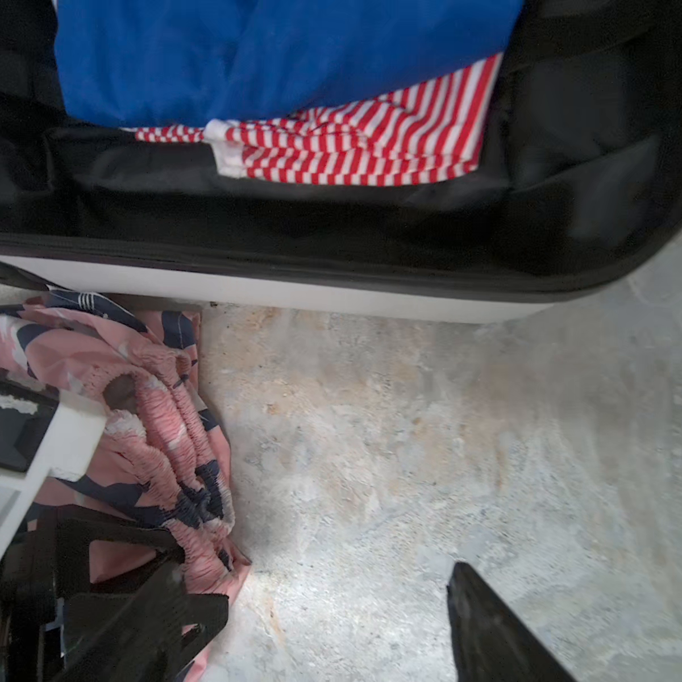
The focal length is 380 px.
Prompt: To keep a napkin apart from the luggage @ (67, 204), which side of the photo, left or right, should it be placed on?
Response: right

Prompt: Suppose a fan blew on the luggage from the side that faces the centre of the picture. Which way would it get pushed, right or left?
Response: left

